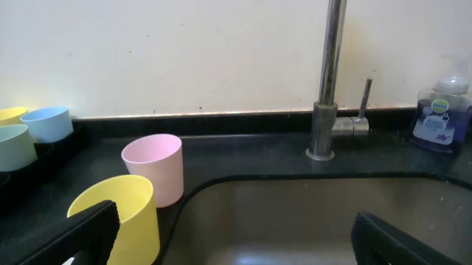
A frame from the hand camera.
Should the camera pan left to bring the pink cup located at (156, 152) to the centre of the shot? yes
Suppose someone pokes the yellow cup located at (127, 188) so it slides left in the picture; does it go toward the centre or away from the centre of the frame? away from the centre
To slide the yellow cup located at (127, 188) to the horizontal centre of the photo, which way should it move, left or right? right
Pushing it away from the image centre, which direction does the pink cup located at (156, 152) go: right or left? left
